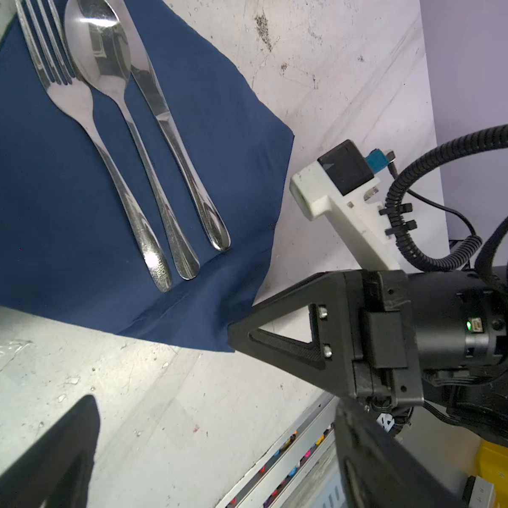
Which way should the wrist shift in the image, right or left, to go from hovering above the knife at column 173, row 131 to hovering above the fork at column 87, row 123?
(a) left
(b) right
Answer: (a)
If a rail moved the gripper sideways until it reached the fork at column 87, row 123, would it carry the gripper right or left in the camera image?
(a) right
(b) left
Answer: (b)
